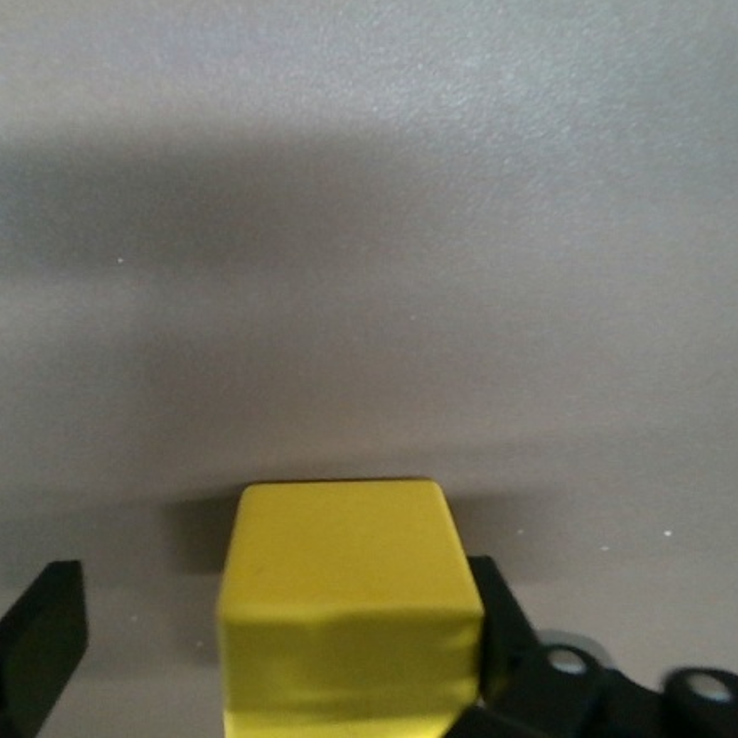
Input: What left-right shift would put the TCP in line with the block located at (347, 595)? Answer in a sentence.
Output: I need to move sideways to line up with the block located at (347, 595), and the move is 1.7 centimetres to the right.
